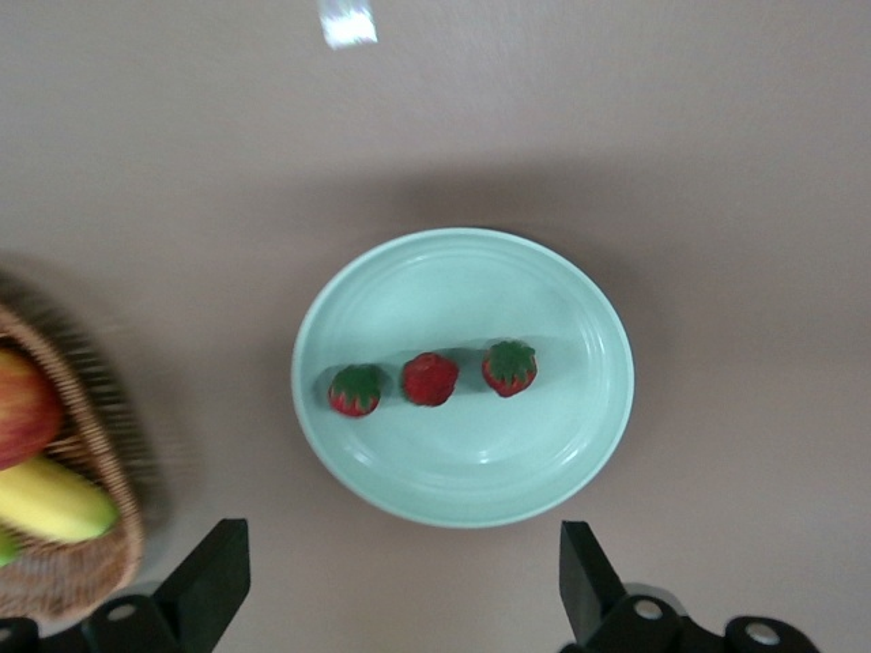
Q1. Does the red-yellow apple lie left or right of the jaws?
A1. left

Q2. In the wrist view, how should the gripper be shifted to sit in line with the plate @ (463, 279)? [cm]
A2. right 2.3 cm; up 8.0 cm

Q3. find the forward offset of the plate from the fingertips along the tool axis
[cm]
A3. 14.2 cm

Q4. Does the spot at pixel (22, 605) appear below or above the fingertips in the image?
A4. below

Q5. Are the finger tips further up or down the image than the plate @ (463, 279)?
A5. down

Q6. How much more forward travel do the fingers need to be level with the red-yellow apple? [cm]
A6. 13.5 cm

